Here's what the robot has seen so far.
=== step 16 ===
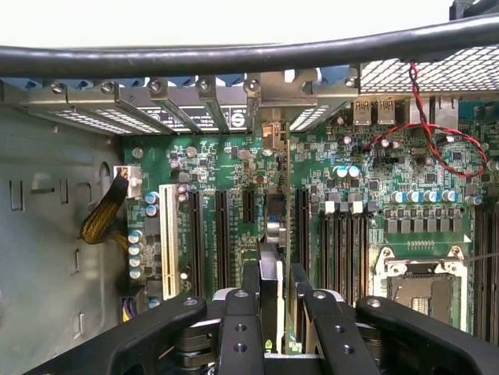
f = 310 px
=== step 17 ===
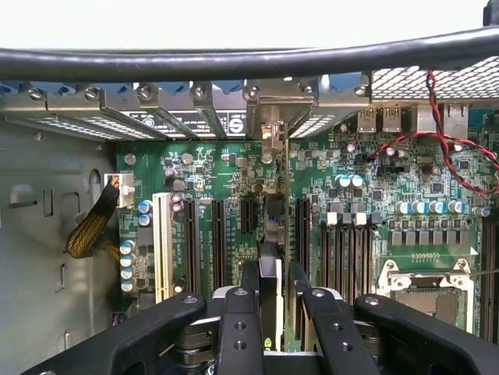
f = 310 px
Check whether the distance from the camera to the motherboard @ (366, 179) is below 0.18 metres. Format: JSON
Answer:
{"estimate": false}
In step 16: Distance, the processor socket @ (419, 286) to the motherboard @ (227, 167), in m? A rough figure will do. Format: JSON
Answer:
{"estimate_m": 0.18}
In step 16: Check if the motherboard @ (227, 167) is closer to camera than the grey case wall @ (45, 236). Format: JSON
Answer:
{"estimate": false}
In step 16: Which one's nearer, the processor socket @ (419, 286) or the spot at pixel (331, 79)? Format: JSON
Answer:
{"estimate": "spot at pixel (331, 79)"}
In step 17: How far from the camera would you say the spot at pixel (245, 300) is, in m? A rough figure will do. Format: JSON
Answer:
{"estimate_m": 0.10}
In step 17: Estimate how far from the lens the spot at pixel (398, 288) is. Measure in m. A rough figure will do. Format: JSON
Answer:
{"estimate_m": 0.23}
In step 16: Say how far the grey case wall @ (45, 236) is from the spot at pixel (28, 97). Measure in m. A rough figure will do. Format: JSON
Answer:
{"estimate_m": 0.07}
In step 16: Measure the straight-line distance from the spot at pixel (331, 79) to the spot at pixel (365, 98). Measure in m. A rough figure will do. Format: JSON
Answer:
{"estimate_m": 0.11}
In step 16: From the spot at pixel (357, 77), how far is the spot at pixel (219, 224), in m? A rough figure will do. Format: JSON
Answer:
{"estimate_m": 0.15}
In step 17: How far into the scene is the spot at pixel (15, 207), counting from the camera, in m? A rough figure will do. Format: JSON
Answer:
{"estimate_m": 0.14}
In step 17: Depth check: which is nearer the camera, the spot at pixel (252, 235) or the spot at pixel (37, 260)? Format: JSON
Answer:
{"estimate": "spot at pixel (37, 260)"}
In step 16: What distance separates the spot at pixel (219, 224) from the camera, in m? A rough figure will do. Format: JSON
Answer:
{"estimate_m": 0.24}
